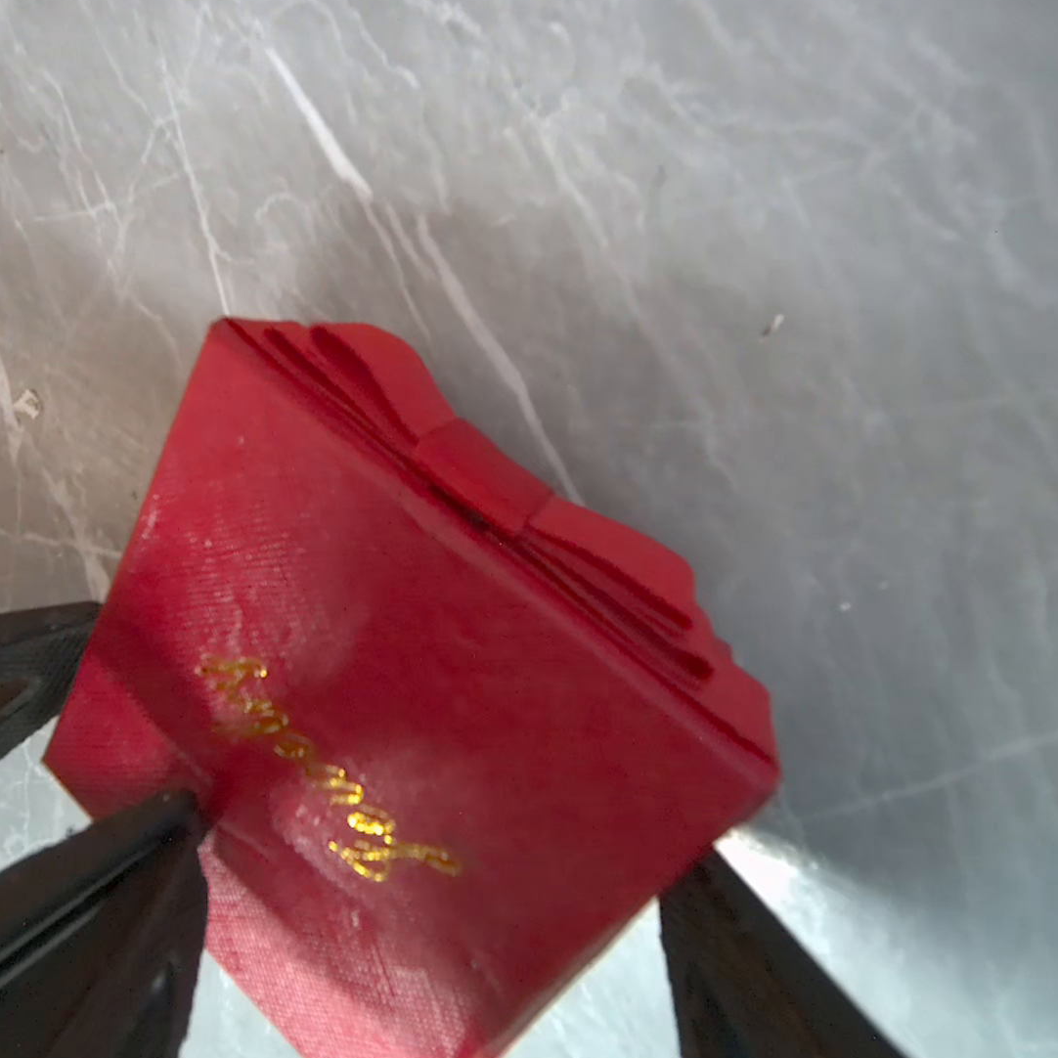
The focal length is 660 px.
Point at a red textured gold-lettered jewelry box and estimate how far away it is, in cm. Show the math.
Position in the image: (427, 627)
Edges: (159, 463), (615, 935)
Size in the image = √((615 - 159)² + (935 - 463)²) = 656 px
True size ≈ 8.1 cm
Distance from the camera = focal length · true size / size in the image = 660 · 8.1 / 656 = 8.1 cm
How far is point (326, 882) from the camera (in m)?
0.09
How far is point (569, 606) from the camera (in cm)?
7.5
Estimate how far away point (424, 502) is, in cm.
7.9
